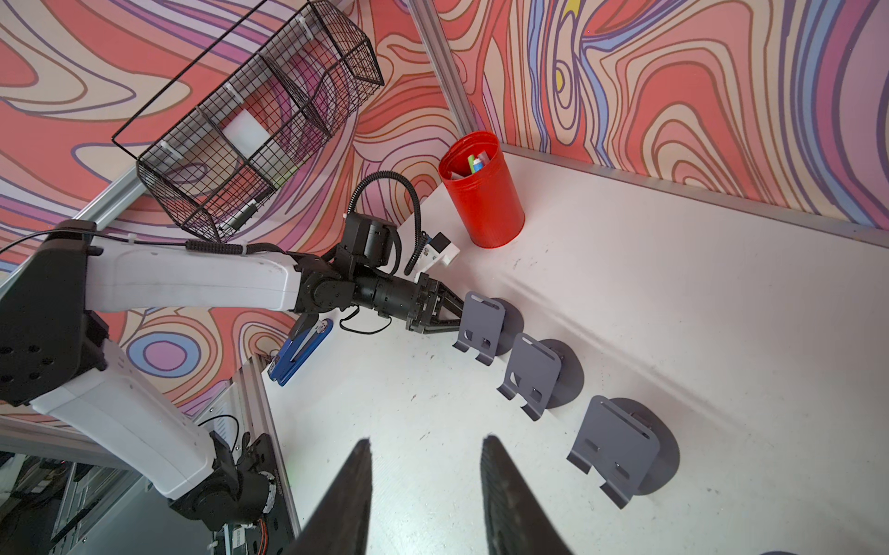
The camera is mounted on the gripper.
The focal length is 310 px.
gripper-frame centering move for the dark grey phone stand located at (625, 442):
Right: 17.4 cm, down: 16.0 cm
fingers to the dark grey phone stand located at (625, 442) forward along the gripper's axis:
12.6 cm
